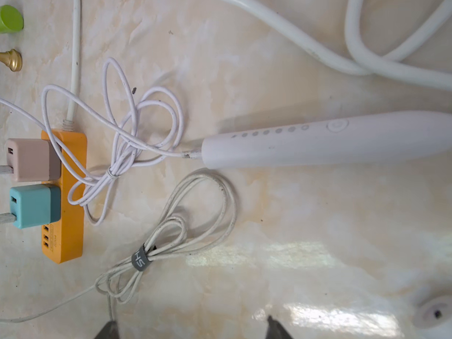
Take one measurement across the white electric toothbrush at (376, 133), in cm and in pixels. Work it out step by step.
Real span ≈ 2.3 cm
Opposite edges: (374, 115), (379, 161)
Span in pixels = √((379 − 374)² + (161 − 115)²) = 46 px
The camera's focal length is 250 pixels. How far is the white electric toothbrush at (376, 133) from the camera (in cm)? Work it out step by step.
Distance = focal length × real span / span in pixels = 250 × 2.3 / 46 = 12.5 cm
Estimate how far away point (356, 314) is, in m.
0.160
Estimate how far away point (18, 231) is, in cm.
45.3
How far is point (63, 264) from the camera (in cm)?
37.0
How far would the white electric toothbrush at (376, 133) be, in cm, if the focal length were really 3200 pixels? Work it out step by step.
Distance = focal length × real span / span in pixels = 3200 × 2.3 / 46 = 160.0 cm
